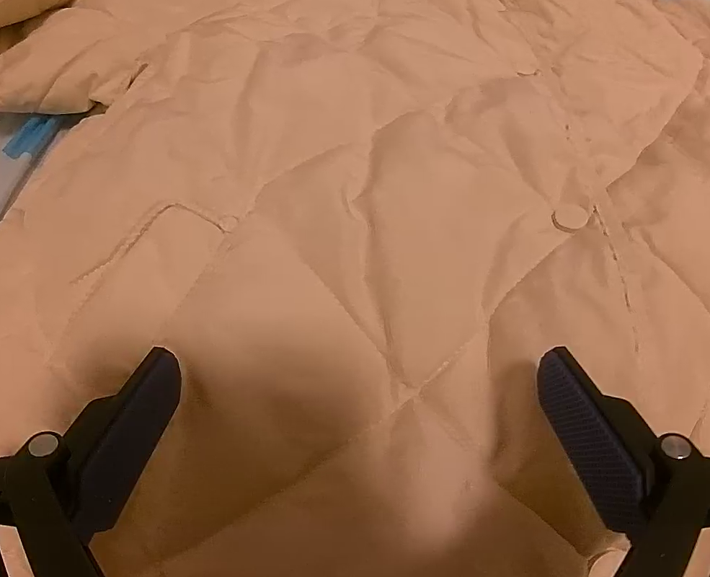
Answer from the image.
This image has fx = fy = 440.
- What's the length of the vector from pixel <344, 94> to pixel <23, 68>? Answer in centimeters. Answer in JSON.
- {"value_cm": 20.5}
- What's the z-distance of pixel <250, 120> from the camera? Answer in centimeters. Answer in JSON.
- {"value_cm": 17.9}
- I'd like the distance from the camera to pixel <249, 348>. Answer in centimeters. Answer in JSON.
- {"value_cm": 13.5}
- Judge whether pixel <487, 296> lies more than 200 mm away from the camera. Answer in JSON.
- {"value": false}
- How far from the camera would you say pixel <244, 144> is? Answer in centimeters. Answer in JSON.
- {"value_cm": 17.3}
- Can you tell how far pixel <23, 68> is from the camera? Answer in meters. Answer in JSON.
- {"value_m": 0.190}
